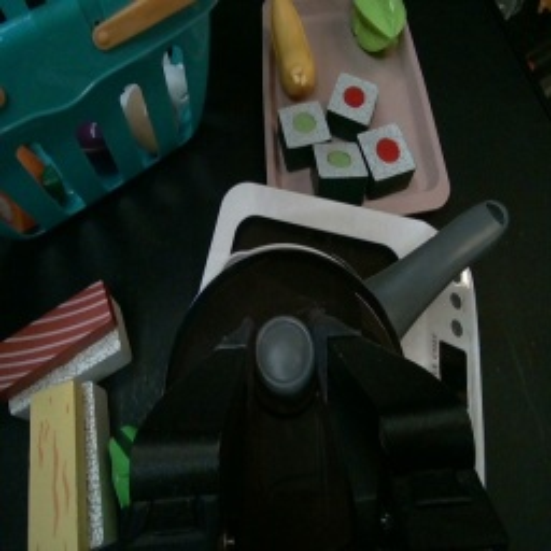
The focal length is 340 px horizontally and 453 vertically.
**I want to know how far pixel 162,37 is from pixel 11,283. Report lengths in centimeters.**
roughly 18 centimeters

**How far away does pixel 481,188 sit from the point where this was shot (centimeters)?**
Estimated at 28 centimeters.

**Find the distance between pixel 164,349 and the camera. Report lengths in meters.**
Maybe 0.23 meters.

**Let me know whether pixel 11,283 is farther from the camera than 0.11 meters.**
Yes.

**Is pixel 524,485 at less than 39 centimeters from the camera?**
Yes.

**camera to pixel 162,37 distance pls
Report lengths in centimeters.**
It's 19 centimeters away.

